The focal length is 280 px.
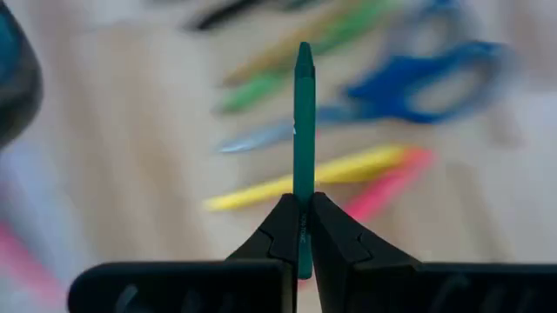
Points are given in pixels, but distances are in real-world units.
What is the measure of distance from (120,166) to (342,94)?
0.542ft

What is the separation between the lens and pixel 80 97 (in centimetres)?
20.4

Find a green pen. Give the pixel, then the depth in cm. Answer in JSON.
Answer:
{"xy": [303, 130], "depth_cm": 10.2}

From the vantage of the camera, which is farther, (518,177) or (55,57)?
(55,57)

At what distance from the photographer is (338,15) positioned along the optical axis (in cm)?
19.0

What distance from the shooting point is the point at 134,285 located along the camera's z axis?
1.38 inches

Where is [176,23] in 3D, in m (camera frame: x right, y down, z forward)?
(-0.074, -0.097, 0.199)

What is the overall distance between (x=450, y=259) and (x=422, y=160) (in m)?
0.07

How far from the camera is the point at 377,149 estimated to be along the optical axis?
0.19 meters

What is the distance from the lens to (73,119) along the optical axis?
8.05 inches

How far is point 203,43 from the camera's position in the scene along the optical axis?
19.8 centimetres

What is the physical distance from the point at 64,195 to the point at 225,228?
0.400ft

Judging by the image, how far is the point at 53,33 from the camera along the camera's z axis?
0.20 metres

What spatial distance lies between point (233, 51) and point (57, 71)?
13.2 centimetres

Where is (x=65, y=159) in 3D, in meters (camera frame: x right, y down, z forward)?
(-0.158, 0.000, 0.205)

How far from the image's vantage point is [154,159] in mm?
201
